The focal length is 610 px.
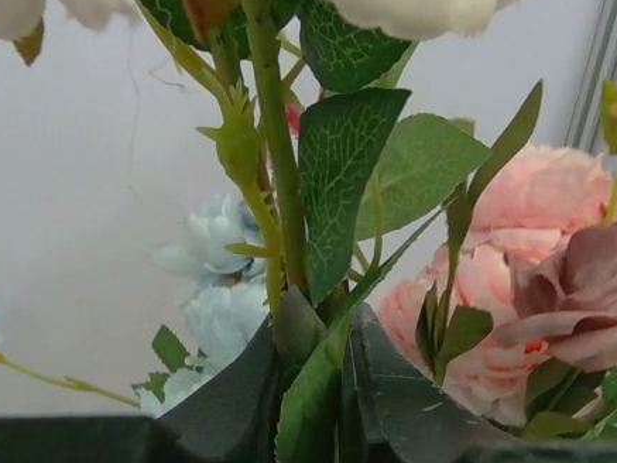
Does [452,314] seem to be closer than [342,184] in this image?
No

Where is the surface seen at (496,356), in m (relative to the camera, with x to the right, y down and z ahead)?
(0.057, 0.038, 0.183)

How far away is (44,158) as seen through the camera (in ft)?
1.38

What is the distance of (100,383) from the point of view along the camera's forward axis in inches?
19.63

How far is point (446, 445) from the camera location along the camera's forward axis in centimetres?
6.9

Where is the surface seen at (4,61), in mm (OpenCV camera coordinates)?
(-195, -109, 396)

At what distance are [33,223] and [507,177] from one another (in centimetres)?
32.9

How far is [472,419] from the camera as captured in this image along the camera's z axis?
80mm

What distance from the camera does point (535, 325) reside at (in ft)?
0.55

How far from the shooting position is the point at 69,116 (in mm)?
423

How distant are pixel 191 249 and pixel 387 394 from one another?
211 millimetres

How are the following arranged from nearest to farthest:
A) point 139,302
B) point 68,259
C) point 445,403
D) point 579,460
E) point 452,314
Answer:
point 579,460 < point 445,403 < point 452,314 < point 68,259 < point 139,302

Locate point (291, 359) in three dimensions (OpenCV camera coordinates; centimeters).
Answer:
(-0.3, 2.3, 10.9)

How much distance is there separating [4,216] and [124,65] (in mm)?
132

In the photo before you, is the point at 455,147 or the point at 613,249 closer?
the point at 455,147

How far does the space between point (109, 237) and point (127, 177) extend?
0.05 metres

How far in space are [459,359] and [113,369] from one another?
0.38 metres

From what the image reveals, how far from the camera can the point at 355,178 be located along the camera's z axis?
0.345ft

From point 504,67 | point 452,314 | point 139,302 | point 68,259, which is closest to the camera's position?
point 452,314

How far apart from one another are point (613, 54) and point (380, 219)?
0.75 m

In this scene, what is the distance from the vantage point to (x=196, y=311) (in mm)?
277

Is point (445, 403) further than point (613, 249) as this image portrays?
No

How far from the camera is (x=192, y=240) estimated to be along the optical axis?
0.28m
